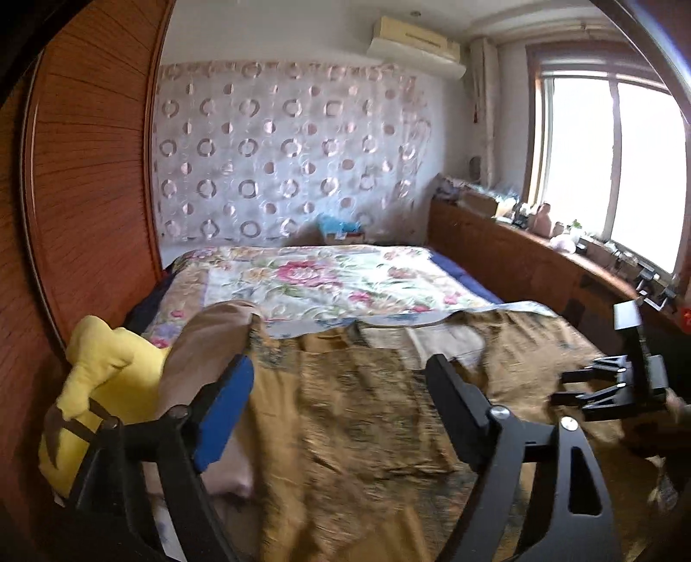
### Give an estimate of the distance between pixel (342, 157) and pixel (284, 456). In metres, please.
2.07 m.

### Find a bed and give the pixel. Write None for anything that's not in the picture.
(311, 277)

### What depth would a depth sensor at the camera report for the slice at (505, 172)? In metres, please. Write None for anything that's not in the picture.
None

